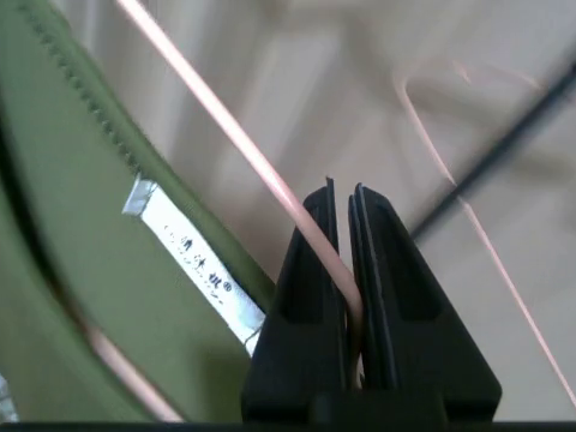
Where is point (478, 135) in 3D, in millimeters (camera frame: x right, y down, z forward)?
(307, -131, 604)

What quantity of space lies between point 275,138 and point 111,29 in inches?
12.46

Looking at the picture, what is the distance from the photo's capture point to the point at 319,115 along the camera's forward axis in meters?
0.654

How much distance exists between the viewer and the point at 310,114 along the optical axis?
2.158 ft

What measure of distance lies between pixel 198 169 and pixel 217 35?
28.4cm

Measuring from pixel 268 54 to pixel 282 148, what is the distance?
17.0 cm

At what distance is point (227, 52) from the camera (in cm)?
62.6

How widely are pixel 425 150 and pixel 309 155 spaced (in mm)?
206

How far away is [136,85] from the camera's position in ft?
2.366

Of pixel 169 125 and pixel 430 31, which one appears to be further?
pixel 169 125

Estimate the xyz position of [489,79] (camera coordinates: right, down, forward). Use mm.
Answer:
(291, -197, 539)

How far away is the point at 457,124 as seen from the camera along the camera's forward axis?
1.962ft

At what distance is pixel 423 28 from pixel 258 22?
0.237 m

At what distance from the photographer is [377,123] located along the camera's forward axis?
633 mm

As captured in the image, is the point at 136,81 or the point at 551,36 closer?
the point at 551,36

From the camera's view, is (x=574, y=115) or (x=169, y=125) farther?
(x=169, y=125)

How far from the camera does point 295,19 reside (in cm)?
55.9

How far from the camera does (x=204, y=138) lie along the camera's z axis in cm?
75.3

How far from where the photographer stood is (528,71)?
52.2 centimetres

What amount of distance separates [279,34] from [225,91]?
0.147m

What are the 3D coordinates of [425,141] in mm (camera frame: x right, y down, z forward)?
(229, -125, 632)
